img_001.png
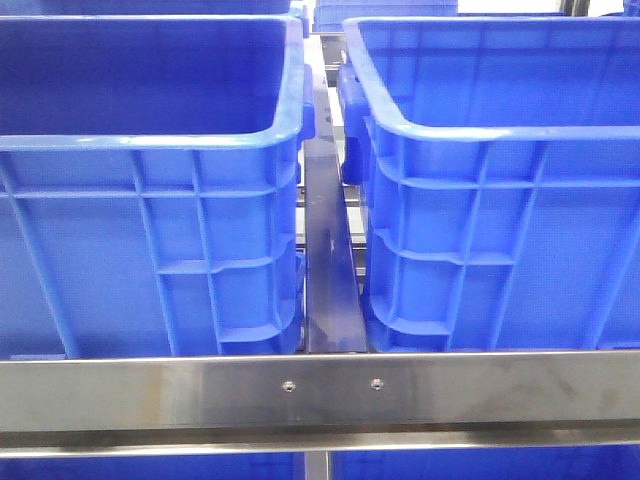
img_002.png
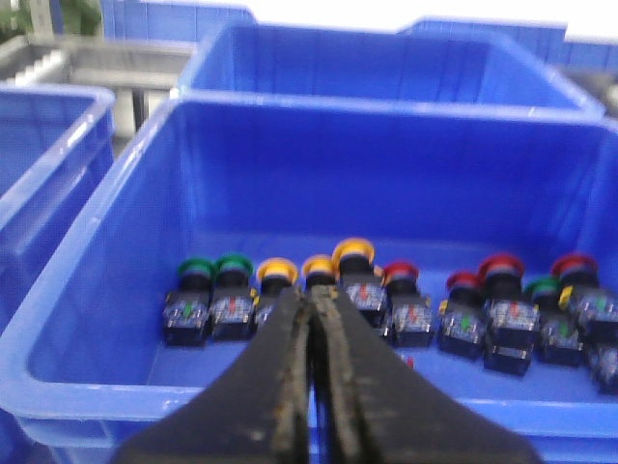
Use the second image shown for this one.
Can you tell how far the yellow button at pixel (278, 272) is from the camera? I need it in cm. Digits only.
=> 44
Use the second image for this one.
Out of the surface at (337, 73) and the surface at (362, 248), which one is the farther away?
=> surface at (337, 73)
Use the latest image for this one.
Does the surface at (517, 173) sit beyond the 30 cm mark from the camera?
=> yes
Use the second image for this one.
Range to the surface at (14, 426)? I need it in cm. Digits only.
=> 31
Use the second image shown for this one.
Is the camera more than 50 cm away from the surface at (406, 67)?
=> yes
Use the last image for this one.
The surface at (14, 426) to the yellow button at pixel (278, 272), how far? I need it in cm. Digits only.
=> 22
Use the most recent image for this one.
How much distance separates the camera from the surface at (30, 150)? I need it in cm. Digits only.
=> 46
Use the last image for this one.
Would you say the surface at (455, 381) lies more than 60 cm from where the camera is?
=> no
